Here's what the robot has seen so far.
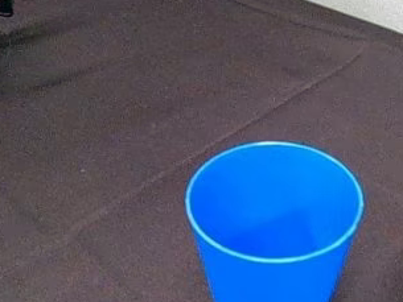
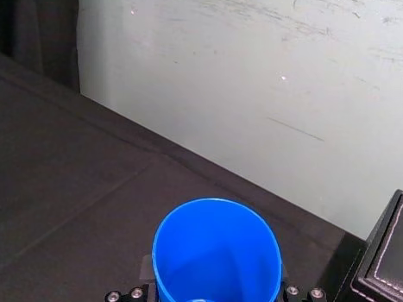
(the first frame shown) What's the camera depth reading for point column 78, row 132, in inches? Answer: 14.5
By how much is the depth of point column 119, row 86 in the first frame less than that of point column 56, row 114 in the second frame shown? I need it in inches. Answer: 4.4
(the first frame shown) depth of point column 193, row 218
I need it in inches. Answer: 7.3
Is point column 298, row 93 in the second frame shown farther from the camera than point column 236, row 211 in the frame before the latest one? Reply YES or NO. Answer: YES
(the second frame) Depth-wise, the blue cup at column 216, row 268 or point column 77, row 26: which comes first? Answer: blue cup at column 216, row 268
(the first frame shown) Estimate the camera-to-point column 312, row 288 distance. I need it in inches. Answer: 7.0
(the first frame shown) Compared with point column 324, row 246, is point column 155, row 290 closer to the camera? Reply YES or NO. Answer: NO
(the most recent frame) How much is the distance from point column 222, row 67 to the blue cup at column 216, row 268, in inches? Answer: 22.4
